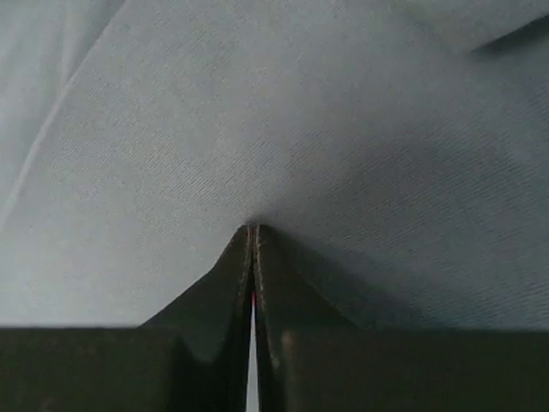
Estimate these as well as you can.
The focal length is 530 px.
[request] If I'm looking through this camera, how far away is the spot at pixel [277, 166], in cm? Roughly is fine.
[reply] 14 centimeters
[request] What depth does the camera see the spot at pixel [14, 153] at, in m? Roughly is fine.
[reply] 0.20 meters
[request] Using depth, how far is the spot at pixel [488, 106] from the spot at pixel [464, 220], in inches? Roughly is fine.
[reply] 1 inch
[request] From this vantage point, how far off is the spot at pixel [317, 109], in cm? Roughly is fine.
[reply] 13 centimeters
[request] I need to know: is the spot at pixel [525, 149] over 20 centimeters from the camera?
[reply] No
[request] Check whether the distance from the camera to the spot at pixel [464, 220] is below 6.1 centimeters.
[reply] No
